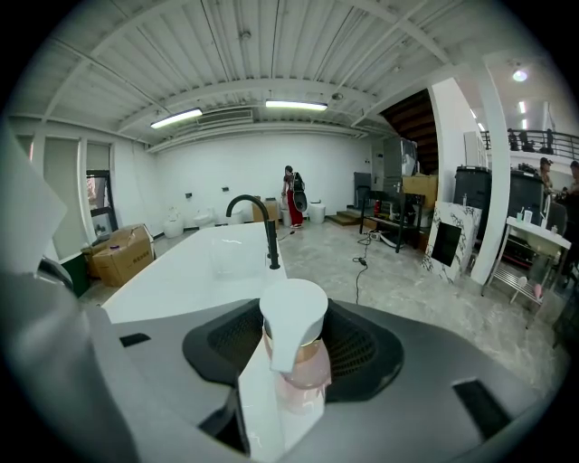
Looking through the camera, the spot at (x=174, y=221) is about 3.02 m away.
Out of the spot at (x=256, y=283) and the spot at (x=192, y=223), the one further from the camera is the spot at (x=192, y=223).
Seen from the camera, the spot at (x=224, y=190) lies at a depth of 3.47 m.
